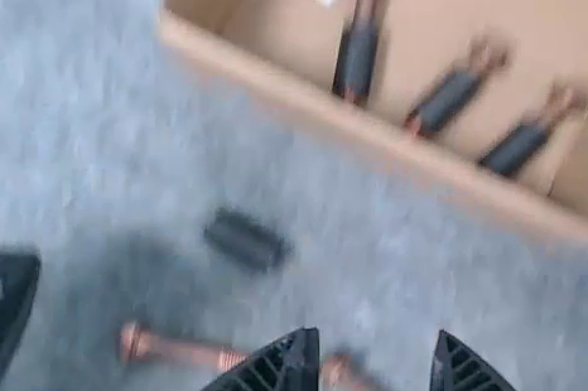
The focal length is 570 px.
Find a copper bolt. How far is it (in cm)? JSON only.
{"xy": [141, 346], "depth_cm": 25.8}
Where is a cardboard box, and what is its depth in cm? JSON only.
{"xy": [576, 14], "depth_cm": 28.9}
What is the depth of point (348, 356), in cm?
28.0
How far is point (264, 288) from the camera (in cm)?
27.6
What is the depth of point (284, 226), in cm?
27.7
